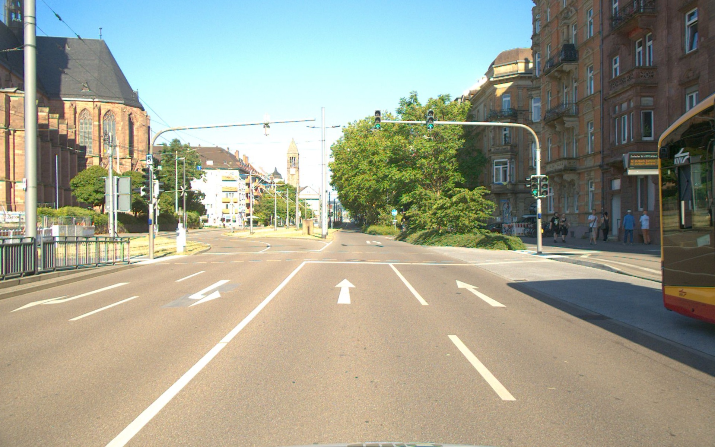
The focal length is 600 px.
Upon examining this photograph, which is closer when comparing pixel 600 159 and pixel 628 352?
pixel 628 352

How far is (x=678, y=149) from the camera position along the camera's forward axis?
8.92 metres

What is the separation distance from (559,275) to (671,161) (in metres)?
7.54

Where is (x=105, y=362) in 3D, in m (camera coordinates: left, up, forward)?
(2.88, -1.52, 6.73)

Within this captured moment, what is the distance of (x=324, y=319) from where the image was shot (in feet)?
30.7

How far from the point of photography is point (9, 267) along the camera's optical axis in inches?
573

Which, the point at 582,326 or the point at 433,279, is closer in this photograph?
the point at 582,326

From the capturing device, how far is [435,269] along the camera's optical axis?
1868 cm

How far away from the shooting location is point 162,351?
7.17 m

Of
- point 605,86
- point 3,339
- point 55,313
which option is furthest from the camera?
point 605,86

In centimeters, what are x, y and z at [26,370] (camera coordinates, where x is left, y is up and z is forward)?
(363, -154, 648)

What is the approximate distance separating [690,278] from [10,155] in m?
76.0

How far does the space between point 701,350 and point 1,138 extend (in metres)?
76.2

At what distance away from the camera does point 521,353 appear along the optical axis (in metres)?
7.15

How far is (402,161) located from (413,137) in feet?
23.1

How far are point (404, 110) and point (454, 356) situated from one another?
62.2m

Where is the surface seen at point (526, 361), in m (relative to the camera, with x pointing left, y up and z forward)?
(-1.84, -1.53, 6.79)

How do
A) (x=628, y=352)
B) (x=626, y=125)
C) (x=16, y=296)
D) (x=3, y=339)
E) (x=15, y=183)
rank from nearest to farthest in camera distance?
(x=628, y=352)
(x=3, y=339)
(x=16, y=296)
(x=626, y=125)
(x=15, y=183)

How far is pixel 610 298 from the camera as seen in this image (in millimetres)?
12030

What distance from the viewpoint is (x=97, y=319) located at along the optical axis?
32.7 feet

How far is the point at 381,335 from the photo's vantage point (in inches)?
321

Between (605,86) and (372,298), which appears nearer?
(372,298)

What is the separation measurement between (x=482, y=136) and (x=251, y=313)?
64326mm
